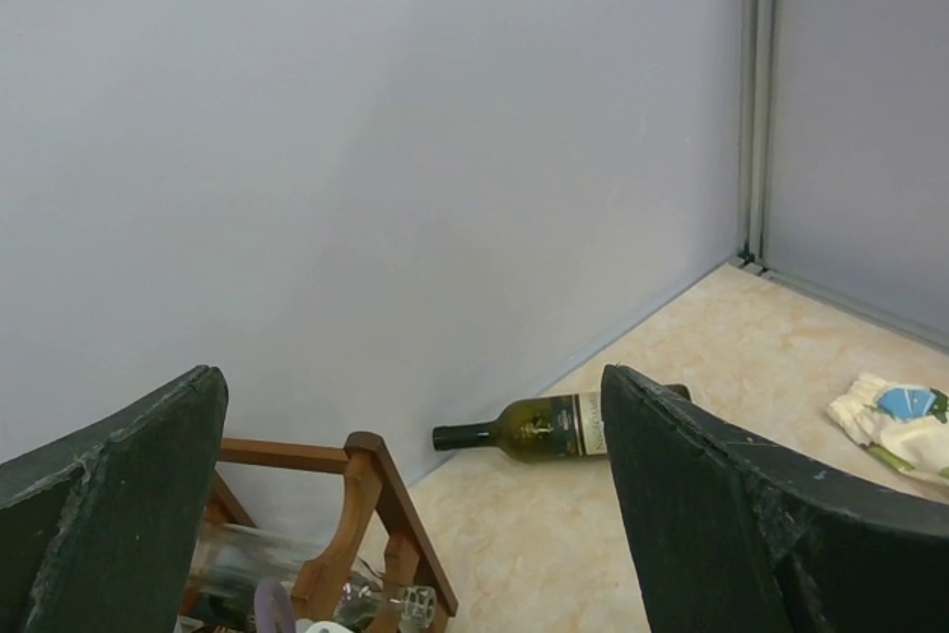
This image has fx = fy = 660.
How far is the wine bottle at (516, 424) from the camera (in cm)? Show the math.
True size ~ 6.3 cm
Edge pixels: (514, 403), (521, 459)
Size in the image = sqrt((521 - 514)**2 + (459 - 403)**2) = 56 px
Distance from the camera = focal length * true size / size in the image = 660 * 6.3 / 56 = 74.2 cm
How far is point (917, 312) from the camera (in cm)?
81.7
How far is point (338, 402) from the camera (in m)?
0.711
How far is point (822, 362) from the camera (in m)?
0.772
